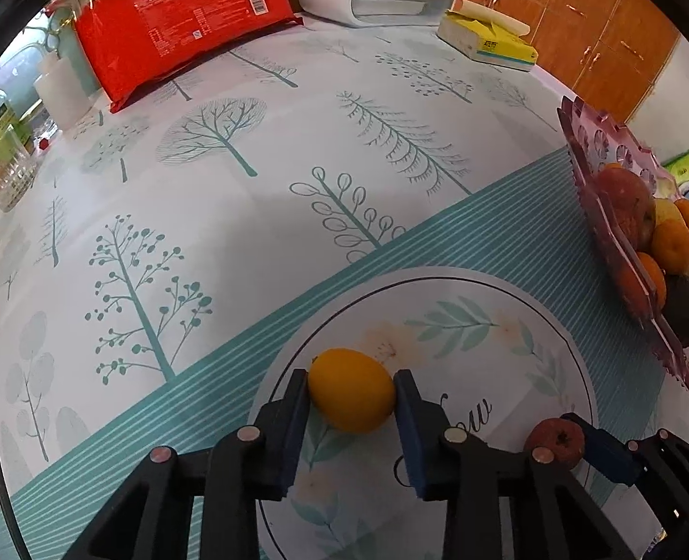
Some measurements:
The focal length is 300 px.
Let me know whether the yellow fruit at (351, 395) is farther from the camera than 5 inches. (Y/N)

N

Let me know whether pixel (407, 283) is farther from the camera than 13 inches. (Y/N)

N

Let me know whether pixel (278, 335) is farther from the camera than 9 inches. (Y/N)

N

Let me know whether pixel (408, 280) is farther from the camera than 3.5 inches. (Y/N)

Y

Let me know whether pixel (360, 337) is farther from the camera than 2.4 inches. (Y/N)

Y

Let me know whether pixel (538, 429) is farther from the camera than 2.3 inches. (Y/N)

Y

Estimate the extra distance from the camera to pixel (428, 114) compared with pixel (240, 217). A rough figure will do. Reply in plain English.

Relative to pixel (240, 217), pixel (428, 114) is further back by 2 inches.

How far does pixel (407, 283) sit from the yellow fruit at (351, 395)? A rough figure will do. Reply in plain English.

Taking depth into account, the yellow fruit at (351, 395) and pixel (407, 283) are 3 inches apart.

